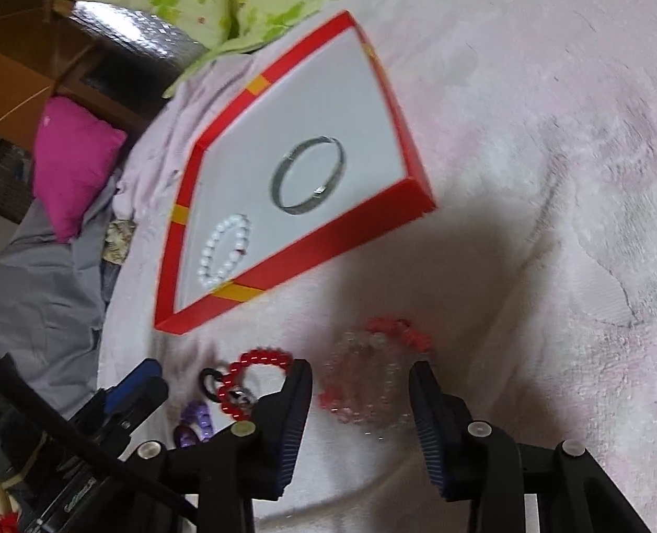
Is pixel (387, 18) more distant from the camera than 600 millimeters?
nope
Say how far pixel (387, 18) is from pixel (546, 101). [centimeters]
They're about 22.3 centimeters apart.
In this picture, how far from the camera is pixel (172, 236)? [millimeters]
It's about 326 millimeters away.
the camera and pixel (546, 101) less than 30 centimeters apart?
yep
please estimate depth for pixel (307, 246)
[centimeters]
Maybe 17.2 centimeters.
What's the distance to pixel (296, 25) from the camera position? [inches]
It's roughly 18.5 inches from the lens.
